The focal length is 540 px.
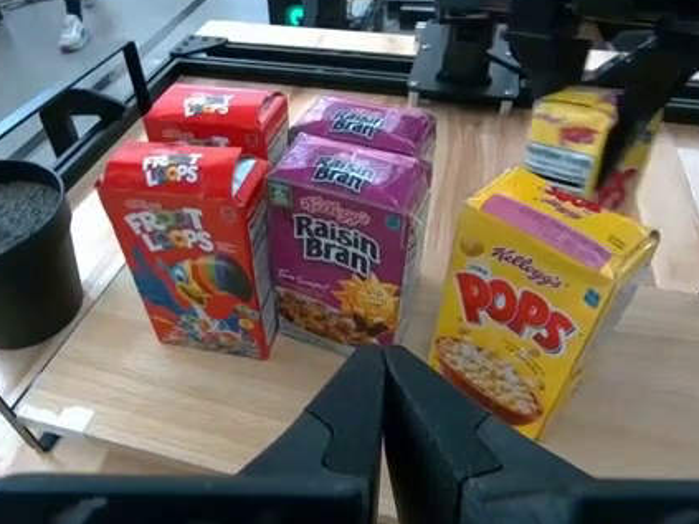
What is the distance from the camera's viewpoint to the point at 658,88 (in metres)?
0.253

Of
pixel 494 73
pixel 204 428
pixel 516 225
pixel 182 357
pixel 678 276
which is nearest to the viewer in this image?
pixel 516 225

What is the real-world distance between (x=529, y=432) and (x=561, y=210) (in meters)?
0.124

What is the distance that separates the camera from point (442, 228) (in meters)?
0.482

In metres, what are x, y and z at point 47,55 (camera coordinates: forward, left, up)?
(2.808, 1.602, 1.093)

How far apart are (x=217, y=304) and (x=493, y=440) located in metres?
0.249

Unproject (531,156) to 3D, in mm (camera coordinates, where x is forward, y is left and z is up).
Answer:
(282, -94, 55)

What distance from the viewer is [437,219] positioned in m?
0.492

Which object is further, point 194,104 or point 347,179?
point 194,104

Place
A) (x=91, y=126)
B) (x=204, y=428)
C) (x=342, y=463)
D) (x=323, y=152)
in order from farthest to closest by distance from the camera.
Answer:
1. (x=91, y=126)
2. (x=204, y=428)
3. (x=323, y=152)
4. (x=342, y=463)

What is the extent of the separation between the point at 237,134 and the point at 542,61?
0.540 feet

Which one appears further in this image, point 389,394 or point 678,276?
point 678,276

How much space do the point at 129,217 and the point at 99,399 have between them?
0.116 m

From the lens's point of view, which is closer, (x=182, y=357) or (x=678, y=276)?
(x=182, y=357)

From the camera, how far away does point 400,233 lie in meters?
0.248

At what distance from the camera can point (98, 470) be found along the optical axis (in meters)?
0.321

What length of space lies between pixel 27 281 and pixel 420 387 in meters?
0.344

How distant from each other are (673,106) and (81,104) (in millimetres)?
651

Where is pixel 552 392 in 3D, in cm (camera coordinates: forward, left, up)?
(26.2, -9.9, -6.4)

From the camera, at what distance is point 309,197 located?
25.5 cm

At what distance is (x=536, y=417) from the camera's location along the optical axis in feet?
0.910

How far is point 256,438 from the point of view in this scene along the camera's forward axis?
11.38 inches

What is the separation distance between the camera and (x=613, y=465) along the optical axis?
0.903ft
